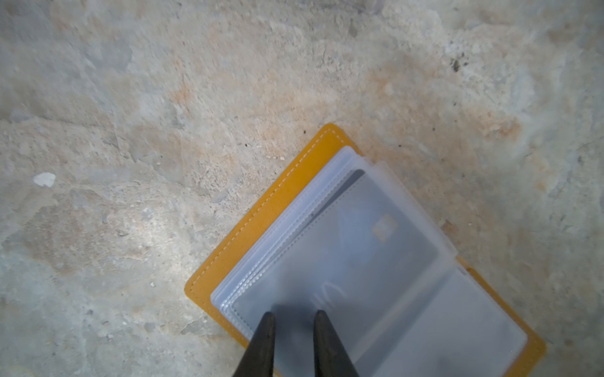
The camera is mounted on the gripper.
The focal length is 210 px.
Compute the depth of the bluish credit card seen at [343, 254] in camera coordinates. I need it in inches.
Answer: 3.9in
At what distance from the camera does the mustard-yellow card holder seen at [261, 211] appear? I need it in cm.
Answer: 10.5cm
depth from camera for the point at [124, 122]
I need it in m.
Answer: 0.104m
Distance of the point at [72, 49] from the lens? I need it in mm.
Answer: 103mm
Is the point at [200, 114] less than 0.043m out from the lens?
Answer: no
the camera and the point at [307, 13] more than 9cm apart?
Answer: yes
